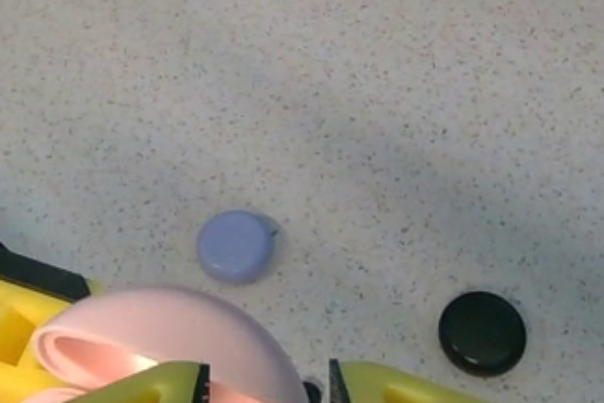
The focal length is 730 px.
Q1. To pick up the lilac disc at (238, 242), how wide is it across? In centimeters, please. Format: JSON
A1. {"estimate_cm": 4.8}

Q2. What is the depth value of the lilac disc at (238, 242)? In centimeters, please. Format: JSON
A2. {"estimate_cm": 46.8}

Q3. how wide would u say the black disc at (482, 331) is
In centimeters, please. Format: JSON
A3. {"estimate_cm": 4.9}

